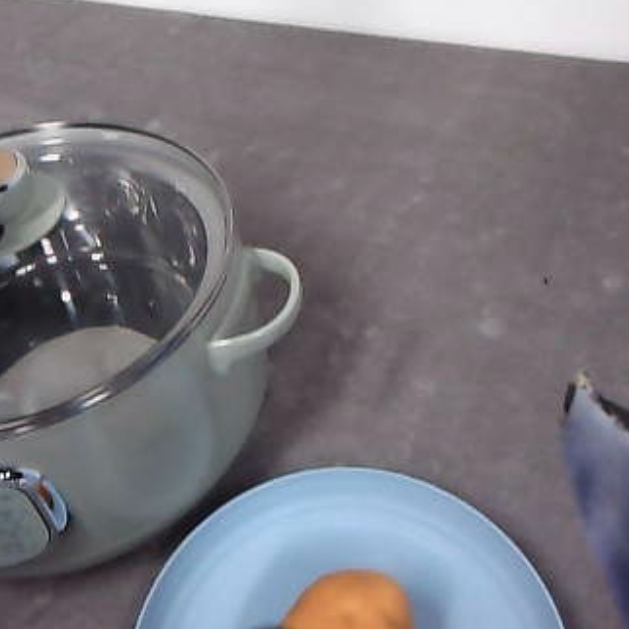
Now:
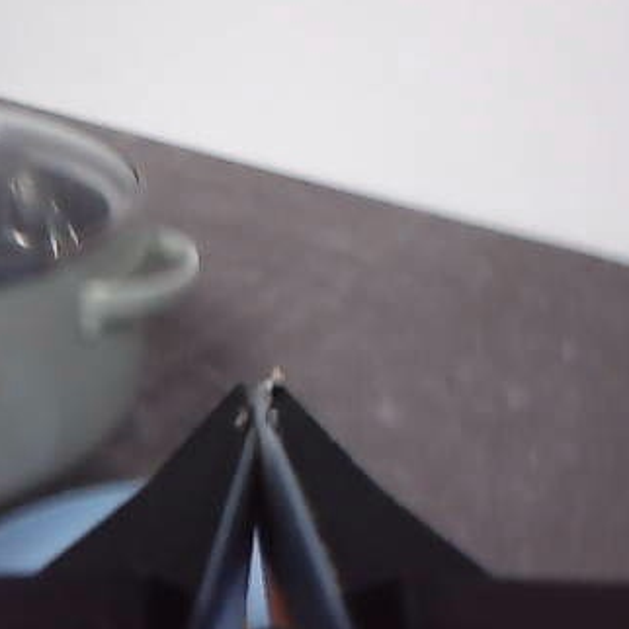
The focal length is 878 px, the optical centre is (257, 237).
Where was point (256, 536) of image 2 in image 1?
on the gripper
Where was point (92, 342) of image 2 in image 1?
[227, 376]
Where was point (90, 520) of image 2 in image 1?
[258, 508]
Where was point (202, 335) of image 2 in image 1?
[305, 267]
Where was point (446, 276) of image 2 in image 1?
[526, 137]
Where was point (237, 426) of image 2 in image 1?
on the gripper
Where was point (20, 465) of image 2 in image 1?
[191, 482]
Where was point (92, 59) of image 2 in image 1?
out of view
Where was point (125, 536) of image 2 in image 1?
on the gripper
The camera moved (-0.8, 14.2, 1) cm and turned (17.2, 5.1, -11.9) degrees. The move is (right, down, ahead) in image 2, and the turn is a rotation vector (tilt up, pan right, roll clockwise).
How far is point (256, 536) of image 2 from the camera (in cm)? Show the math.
Same point in image 1: it moves with the camera, so can't triangulate
Estimated depth ≈ 12.6 cm
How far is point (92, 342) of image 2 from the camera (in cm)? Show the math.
Same point in image 1: (227, 376)
Lens distortion: small
Corrected for the turn = (227, 376) rotated by (-17.2, -5.1, 11.9) degrees = (81, 650)
Parallax in y = 650 - 342 = 308 px
Pixels from centre = 650 - 237 = 413 px
Depth = (focal length * move down - pixels from centre * move ahead) / parallax = (878 * 14.2 - 413 * 1) / 308 = (12467.6 - 413) / 308 = 12054.6 / 308 = 39.1 cm
